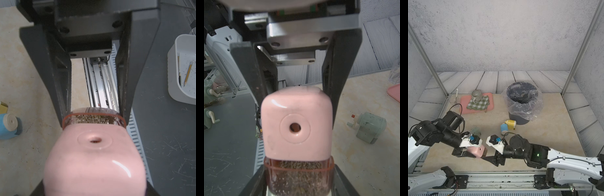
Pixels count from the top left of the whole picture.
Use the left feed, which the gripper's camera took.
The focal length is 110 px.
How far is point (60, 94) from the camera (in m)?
0.091
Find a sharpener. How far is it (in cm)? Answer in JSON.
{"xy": [92, 161], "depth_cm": 5.2}
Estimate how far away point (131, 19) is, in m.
0.065
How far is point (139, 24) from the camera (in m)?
0.066
